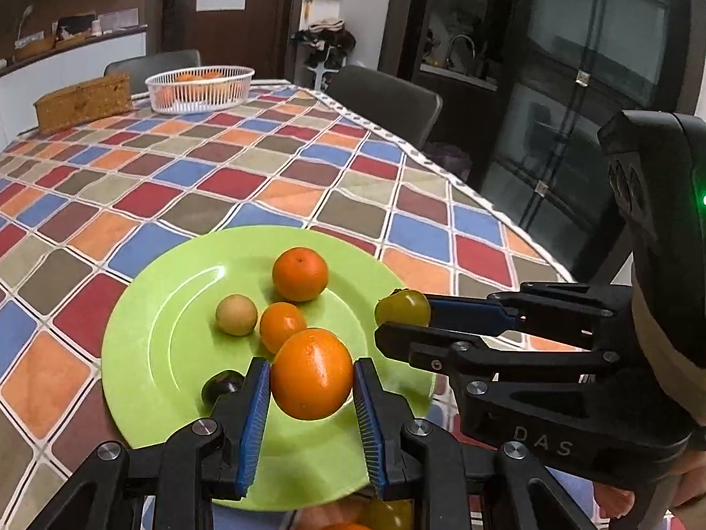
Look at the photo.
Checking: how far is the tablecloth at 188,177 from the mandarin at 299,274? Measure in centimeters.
A straight line from the tablecloth at 188,177 to the mandarin at 299,274 would be 24.7cm long.

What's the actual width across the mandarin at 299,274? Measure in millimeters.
The mandarin at 299,274 measures 40mm across.

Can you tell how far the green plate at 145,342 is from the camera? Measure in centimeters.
The green plate at 145,342 sits 18.9cm from the camera.

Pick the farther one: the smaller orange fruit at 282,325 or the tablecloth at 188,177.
Of the smaller orange fruit at 282,325 and the tablecloth at 188,177, the more distant from the viewpoint is the tablecloth.

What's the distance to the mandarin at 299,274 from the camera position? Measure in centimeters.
The estimated depth of the mandarin at 299,274 from the camera is 22.2cm.

